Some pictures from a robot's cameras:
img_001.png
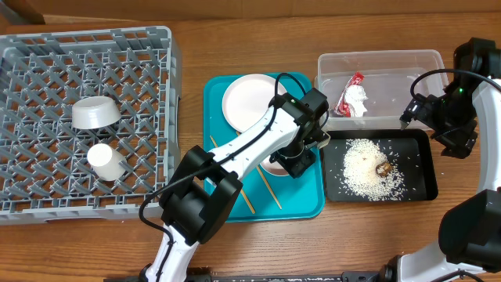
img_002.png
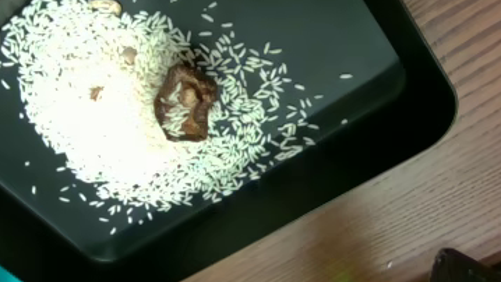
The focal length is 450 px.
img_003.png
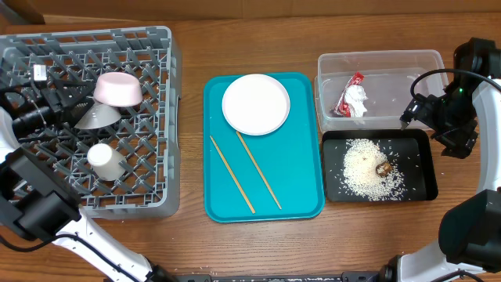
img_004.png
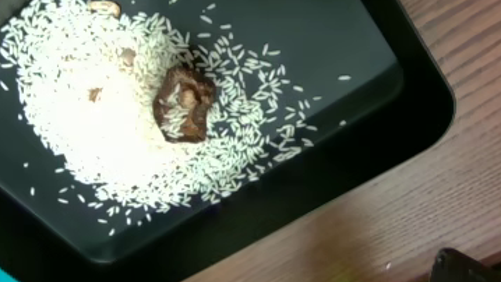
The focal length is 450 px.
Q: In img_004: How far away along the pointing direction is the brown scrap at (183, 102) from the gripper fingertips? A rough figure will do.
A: 147 mm
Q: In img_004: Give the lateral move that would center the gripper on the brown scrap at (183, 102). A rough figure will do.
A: Left 15 mm
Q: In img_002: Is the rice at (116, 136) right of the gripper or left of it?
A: Left
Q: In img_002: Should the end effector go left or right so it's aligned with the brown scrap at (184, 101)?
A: Left
